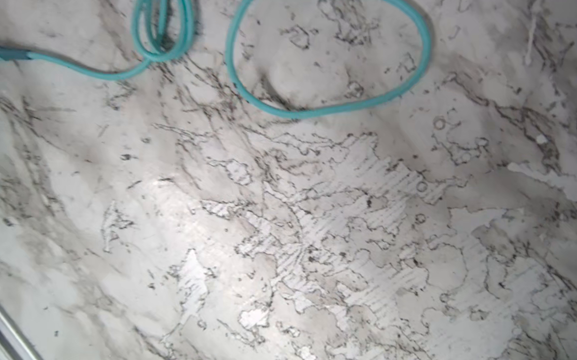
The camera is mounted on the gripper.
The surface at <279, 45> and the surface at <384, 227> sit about 10.7 cm from each other.
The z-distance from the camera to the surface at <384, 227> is 18.4 cm.
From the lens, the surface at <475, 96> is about 17.4 cm away.
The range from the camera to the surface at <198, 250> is 19.8 cm.
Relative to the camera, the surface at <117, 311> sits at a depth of 20.7 cm.
